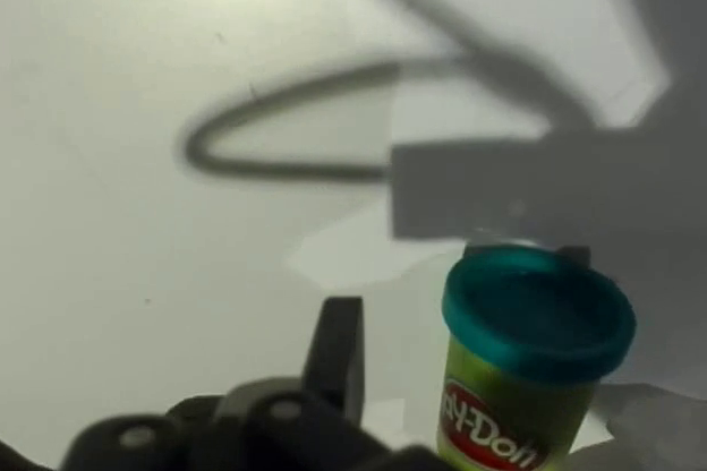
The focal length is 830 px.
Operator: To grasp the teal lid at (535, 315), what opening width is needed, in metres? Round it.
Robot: Maybe 0.05 m.
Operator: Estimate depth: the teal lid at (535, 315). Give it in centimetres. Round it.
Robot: 22 cm.
